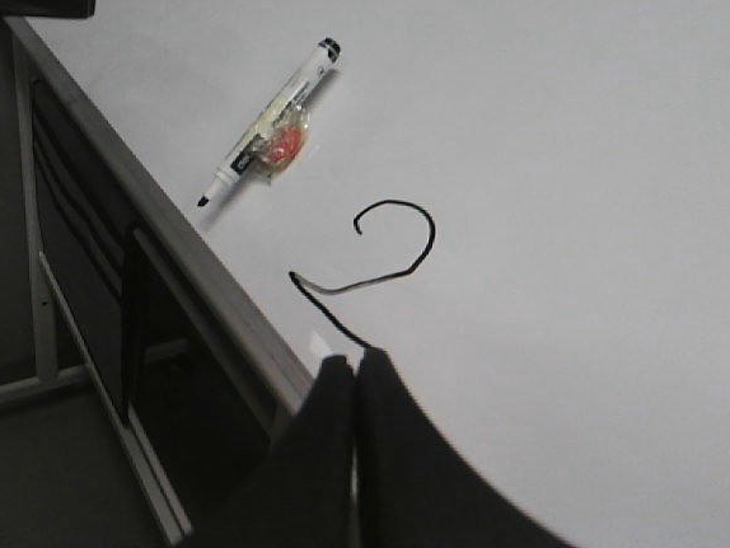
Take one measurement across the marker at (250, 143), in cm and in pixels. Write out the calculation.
Physical size ≈ 13.4 cm
Endpoints: (199, 206), (335, 42)
Apparent size = sqrt((335 - 199)^2 + (206 - 42)^2) = 213 px
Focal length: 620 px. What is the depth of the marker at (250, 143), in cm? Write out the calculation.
Distance = focal length * physical size / apparent size = 620 * 13.4 / 213 = 39.0 cm
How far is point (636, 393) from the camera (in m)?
0.243
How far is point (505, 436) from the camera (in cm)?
25.8
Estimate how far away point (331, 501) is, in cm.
6.8
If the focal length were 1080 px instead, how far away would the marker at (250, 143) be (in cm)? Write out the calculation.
Distance = focal length * physical size / apparent size = 1080 * 13.4 / 213 = 67.9 cm
